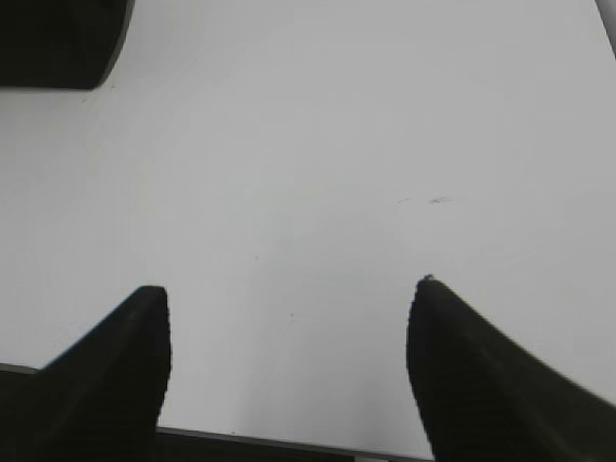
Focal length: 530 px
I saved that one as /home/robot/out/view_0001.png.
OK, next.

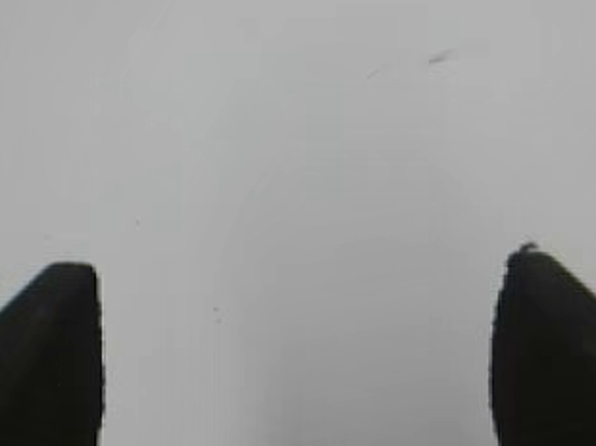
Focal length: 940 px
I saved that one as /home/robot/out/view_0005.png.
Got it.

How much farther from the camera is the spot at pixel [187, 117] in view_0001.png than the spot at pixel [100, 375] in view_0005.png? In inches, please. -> 8.8 inches
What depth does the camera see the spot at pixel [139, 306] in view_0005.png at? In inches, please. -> 11.0 inches
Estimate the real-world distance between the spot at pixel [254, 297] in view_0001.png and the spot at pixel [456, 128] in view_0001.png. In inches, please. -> 6.8 inches
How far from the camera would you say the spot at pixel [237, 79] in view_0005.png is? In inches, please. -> 12.3 inches
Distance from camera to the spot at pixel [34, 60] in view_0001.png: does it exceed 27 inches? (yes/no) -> No
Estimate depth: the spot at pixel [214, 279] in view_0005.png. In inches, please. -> 11.1 inches
